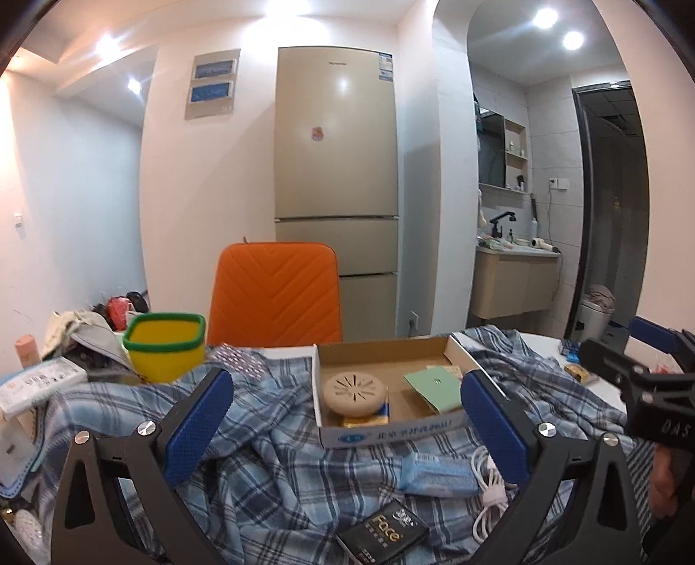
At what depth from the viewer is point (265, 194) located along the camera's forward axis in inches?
57.48

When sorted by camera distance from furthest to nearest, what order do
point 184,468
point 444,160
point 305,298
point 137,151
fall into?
1. point 137,151
2. point 444,160
3. point 305,298
4. point 184,468

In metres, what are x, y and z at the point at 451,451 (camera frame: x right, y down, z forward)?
(0.123, 0.196, 0.256)

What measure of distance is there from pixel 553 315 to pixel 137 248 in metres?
4.370

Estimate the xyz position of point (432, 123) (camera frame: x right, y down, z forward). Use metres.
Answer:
(0.441, -0.832, 1.194)

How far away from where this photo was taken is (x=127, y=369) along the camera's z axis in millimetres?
294

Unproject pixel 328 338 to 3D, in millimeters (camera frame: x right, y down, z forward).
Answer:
(-48, 139, 664)

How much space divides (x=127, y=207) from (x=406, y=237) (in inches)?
123.95

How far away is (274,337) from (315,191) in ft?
2.006

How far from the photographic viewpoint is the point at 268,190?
57.41 inches

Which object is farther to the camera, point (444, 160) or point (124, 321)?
point (124, 321)

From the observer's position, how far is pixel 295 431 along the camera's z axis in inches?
11.68

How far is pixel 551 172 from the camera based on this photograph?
157.7 centimetres

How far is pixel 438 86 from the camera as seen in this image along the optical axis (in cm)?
107.2

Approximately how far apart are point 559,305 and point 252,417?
220.3cm

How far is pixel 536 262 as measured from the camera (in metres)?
1.436

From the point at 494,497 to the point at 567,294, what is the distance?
2062mm

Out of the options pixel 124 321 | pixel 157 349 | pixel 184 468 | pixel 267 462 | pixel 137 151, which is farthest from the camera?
pixel 137 151

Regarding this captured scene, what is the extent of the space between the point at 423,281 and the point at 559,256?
3.553 feet

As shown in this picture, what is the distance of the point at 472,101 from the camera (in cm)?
112.0

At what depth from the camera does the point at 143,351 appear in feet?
0.987

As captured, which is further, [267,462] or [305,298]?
[305,298]

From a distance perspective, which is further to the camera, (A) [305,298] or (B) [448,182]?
(B) [448,182]
